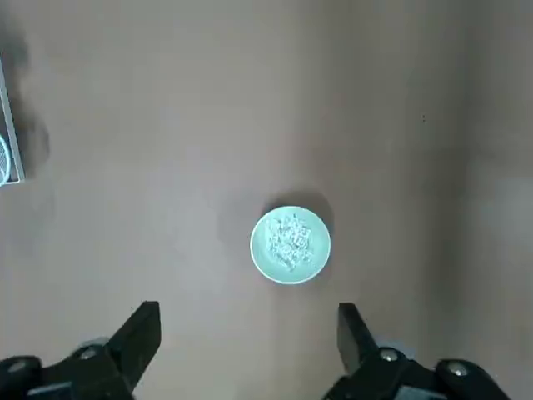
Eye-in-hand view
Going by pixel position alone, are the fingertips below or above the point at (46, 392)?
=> The fingertips appear above the point at (46, 392) in the image.
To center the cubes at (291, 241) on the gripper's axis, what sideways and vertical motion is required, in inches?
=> The gripper should go 1.7 inches right and 2.7 inches down.
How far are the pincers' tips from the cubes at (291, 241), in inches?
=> My estimate: 16.7 inches.
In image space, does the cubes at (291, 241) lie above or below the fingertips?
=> In the shot, the cubes at (291, 241) is above the fingertips.
